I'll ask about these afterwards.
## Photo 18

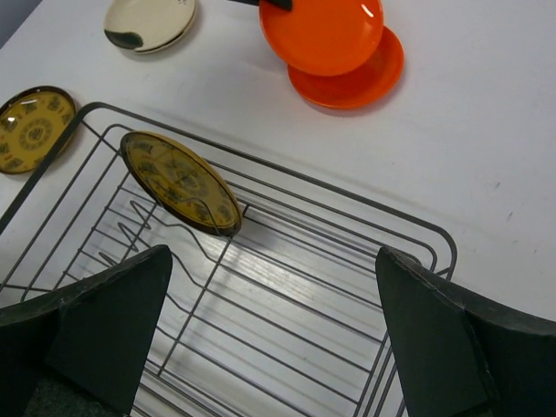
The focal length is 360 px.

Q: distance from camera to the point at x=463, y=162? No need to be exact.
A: about 16 in
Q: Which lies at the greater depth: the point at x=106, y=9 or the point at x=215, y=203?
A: the point at x=106, y=9
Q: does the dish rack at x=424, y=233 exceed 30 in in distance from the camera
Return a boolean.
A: false
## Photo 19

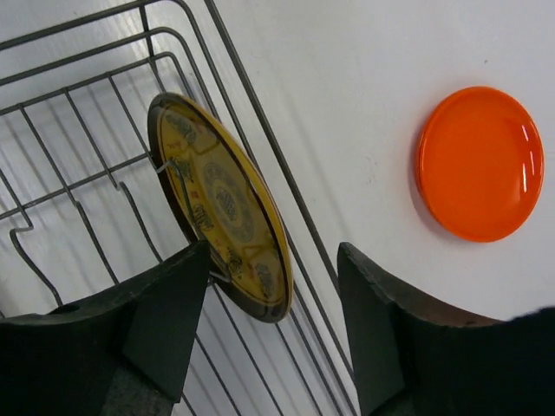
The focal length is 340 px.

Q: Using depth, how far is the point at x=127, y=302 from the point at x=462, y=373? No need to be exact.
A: about 3 in
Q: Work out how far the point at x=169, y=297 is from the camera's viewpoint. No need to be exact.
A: about 4 in
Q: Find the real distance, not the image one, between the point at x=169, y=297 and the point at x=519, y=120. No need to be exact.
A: about 15 in
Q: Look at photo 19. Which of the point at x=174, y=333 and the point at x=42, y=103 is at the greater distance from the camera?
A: the point at x=42, y=103
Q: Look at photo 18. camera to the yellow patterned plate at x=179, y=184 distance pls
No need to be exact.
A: about 15 in
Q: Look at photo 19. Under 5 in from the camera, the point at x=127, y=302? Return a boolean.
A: true
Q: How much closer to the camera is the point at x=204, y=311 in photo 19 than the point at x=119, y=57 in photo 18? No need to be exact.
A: 11 in
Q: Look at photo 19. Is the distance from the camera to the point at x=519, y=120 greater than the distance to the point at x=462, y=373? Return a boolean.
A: true
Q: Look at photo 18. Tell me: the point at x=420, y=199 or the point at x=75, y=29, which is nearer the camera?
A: the point at x=420, y=199
